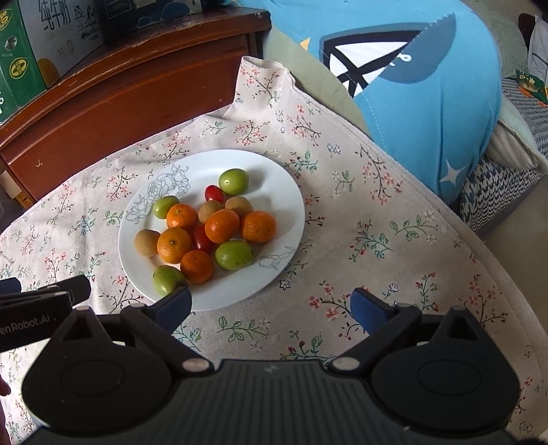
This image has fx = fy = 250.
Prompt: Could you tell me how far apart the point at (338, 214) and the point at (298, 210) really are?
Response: 4.5 centimetres

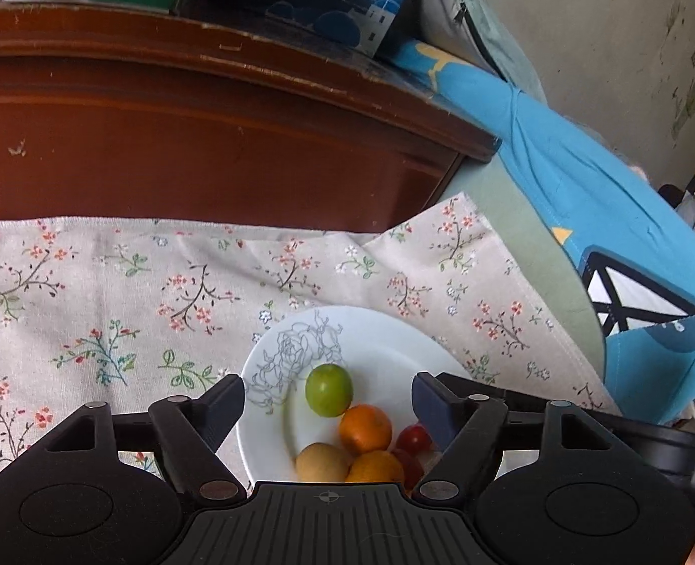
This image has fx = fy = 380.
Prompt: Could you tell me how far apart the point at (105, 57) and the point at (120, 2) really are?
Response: 3.3 centimetres

